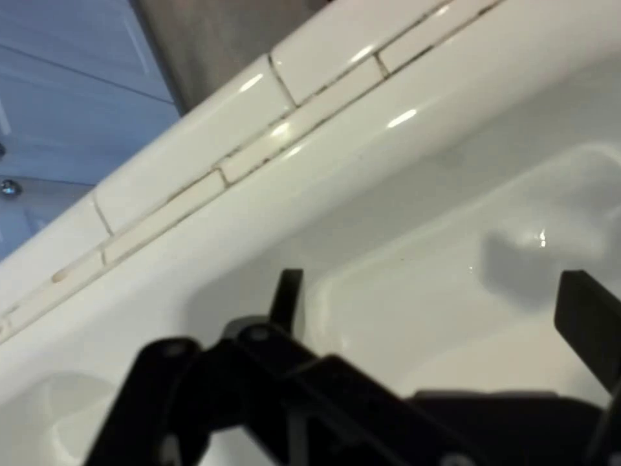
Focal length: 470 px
lens-to-spot at 152,253 distance	305 mm
closer to viewer the spot at 387,87 vs the spot at 568,135	The spot at 387,87
the spot at 159,292 observed depth	311 mm
measured depth of the spot at 205,298	321 mm
lens-to-spot at 70,63 distance	1098 mm
